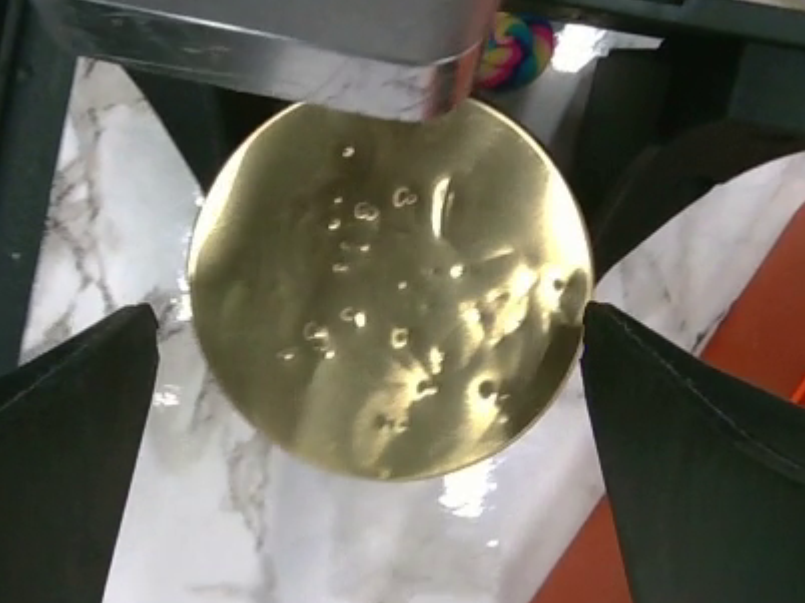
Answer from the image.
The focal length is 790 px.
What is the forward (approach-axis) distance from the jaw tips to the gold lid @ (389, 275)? Something like 12 mm.
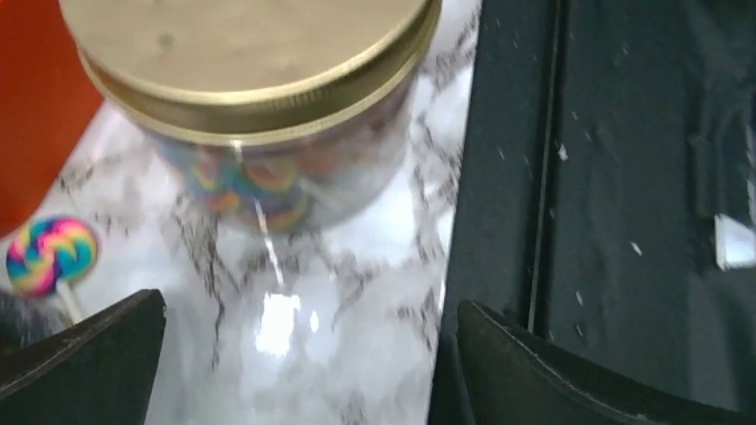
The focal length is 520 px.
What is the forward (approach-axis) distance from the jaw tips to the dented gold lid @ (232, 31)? Something like 16 mm.
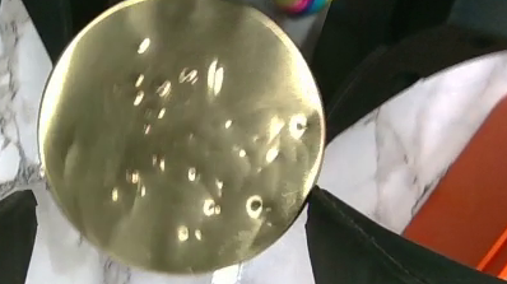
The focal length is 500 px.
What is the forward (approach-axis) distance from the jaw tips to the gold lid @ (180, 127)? Something like 11 mm.
